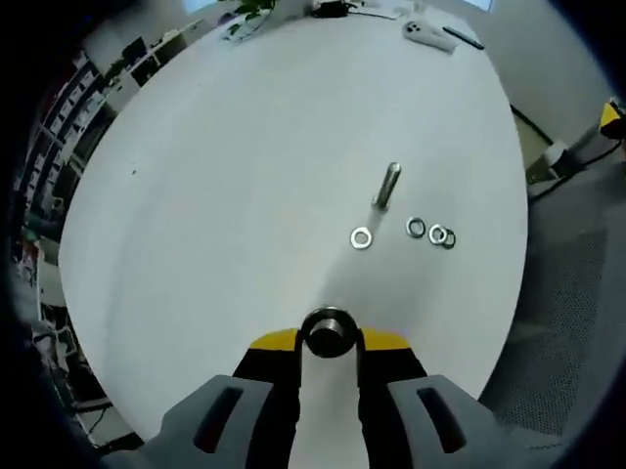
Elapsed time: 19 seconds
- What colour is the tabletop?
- The tabletop is white.
- The point at (335,100) and the point at (295,207): which one is nearer to the camera? Answer in a sentence.
- The point at (335,100) and the point at (295,207) differ in depth, and the closer of them is the point at (295,207).
- Please tell me the depth of the point at (393,345) as seen from the camera. Tell me briefly.
- The scene depth at the point at (393,345) is 0.082 m.
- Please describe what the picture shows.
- The picture shows a gripper with yellow-tipped fingers holding a round metal piece above a white table, on which a threaded metal rod and several metal rings are placed, with shelves and a plant in the background.
- Say the depth of the point at (423,334). Answer in a sentence.
- The distance between the lens and the point at (423,334) is 0.155 m.
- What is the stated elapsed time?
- The stated elapsed time is 19 seconds.
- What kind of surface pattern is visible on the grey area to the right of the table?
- The grey area has a fine, mesh-like dotted texture.
- Tell me which of the upright threaded steel stud near (387,186) and the point at (164,278) sits nearer to the lens. Answer in a sentence.
- Checking the upright threaded steel stud near (387,186) against the point at (164,278), the one with less depth is the upright threaded steel stud near (387,186).
